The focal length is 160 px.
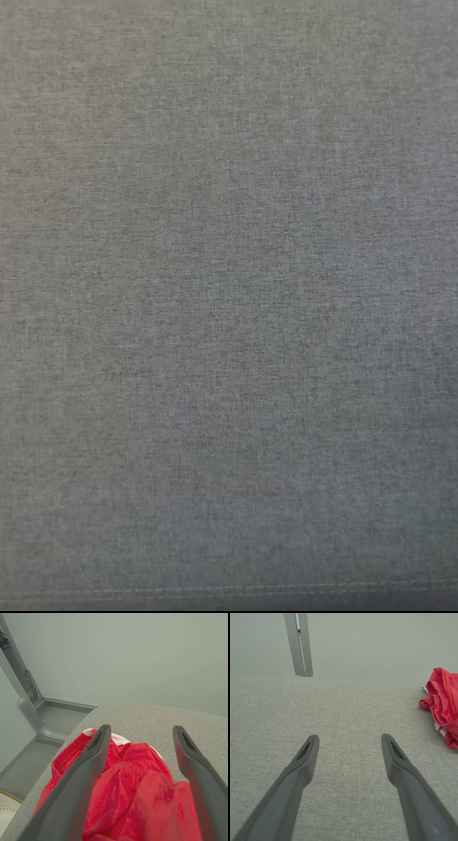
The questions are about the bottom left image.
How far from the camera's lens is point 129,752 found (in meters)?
0.188

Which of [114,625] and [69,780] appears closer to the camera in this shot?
[69,780]

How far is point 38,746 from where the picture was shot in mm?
672

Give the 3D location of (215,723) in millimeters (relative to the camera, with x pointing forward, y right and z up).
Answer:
(267, 192, 7)

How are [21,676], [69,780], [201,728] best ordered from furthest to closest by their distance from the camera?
[21,676]
[201,728]
[69,780]

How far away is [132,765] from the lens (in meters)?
0.163

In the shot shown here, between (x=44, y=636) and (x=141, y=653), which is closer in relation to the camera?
(x=141, y=653)

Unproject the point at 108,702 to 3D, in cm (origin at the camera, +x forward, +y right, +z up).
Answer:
(71.4, -2.4, 11.4)

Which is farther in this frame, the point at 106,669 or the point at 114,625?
the point at 106,669

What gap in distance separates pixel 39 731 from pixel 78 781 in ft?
2.139

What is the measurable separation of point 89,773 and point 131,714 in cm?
24.8

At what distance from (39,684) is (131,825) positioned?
31.82 inches

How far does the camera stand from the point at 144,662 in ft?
1.721

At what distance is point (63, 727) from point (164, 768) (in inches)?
26.88

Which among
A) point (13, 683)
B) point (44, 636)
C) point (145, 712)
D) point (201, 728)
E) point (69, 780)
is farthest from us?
point (44, 636)

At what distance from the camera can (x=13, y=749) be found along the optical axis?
58.6 cm

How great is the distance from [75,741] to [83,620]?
449 millimetres

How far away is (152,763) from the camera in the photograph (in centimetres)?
17.4

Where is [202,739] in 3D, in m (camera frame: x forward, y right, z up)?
(0.235, 0.145, -0.022)

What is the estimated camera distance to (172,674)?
1.698 feet

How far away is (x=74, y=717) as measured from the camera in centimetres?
82.7

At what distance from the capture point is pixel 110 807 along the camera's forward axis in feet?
0.416

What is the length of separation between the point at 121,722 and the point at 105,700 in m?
0.435
